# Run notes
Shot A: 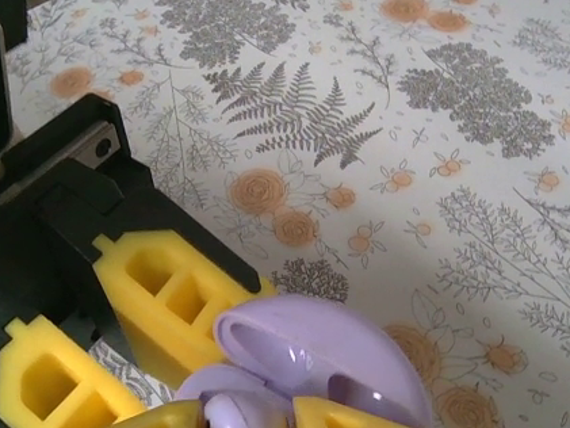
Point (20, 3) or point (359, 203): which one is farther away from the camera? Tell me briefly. Point (359, 203), I'd say.
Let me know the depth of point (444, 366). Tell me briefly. Somewhere near 29.4 centimeters.
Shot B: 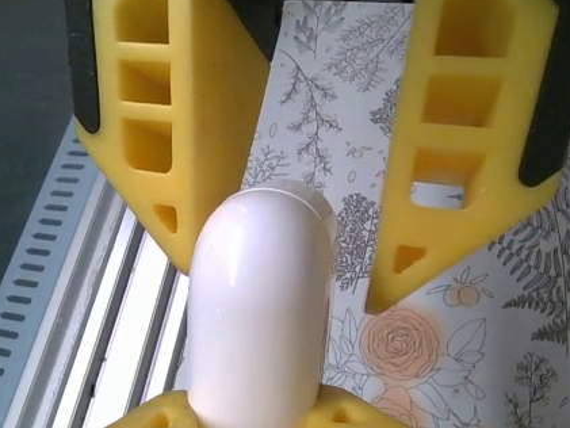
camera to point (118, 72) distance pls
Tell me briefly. Estimated at 9.5 centimeters.
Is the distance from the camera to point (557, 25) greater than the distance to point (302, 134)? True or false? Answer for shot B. False
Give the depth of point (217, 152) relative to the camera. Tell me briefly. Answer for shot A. Depth: 39.6 centimeters.
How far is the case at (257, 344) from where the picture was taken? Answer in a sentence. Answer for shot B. That's 7.4 centimeters.
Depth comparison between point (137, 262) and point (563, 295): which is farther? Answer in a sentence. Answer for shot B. Point (137, 262) sits farther back.
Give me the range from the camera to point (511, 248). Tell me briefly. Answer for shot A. About 33.4 centimeters.
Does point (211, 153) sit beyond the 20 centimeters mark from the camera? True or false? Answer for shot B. False
